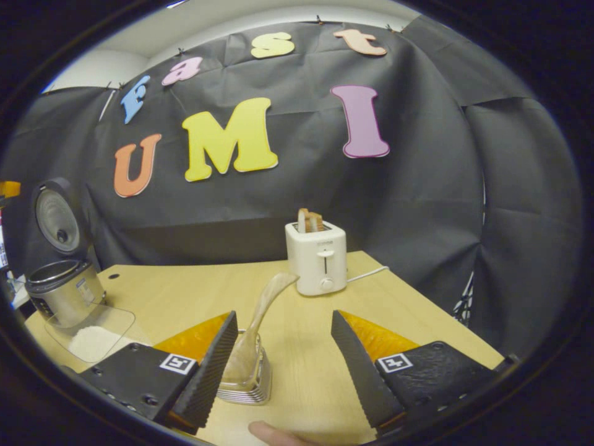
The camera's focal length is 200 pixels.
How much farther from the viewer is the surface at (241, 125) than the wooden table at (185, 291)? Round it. About 5 inches.
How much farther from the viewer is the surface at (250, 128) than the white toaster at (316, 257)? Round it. About 7 inches.
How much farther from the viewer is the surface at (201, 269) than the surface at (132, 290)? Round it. About 8 inches.
